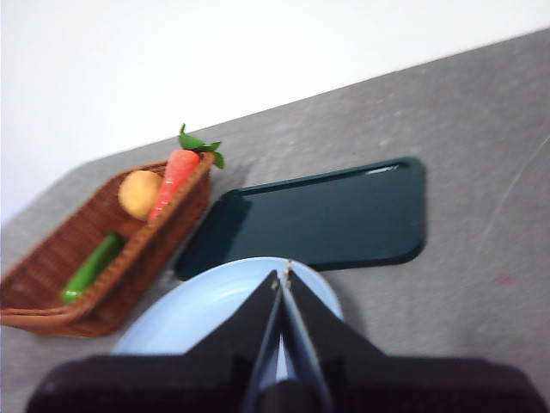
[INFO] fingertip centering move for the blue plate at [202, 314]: left: 74 millimetres and down: 151 millimetres
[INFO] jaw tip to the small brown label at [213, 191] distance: can't see any small brown label
